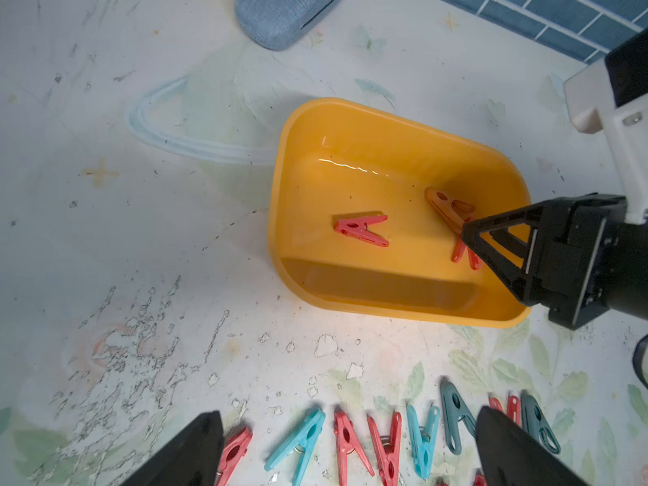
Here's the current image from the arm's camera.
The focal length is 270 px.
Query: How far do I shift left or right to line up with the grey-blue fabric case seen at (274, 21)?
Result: Something like 7.3 cm left.
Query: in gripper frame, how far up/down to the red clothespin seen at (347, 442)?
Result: It's 14.4 cm down in the gripper's frame.
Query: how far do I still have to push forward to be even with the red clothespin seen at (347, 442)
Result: Approximately 7.7 cm.
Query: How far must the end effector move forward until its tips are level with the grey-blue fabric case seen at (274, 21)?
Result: Roughly 27.3 cm.
